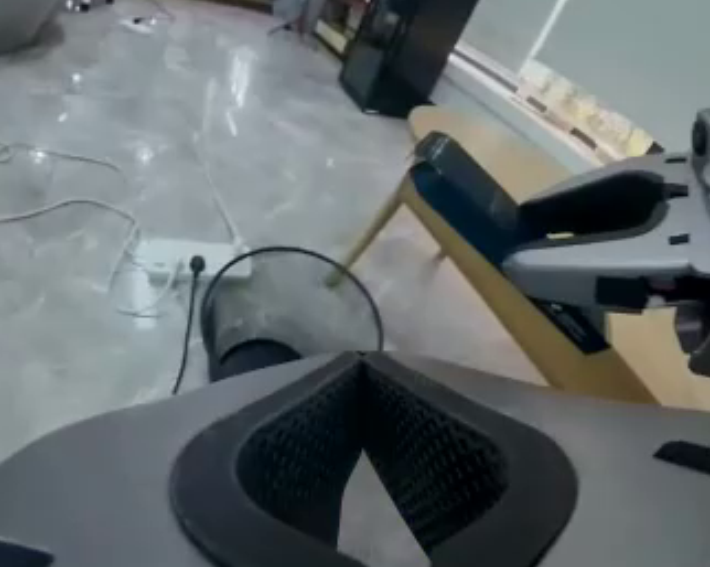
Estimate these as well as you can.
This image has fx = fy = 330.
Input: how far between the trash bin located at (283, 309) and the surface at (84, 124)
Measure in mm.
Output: Close to 865 mm.
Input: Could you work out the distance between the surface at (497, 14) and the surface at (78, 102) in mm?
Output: Best guess: 2227 mm.
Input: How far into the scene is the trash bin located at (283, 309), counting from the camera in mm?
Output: Around 740 mm.
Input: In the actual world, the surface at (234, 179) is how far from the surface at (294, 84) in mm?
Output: About 939 mm, straight-line.
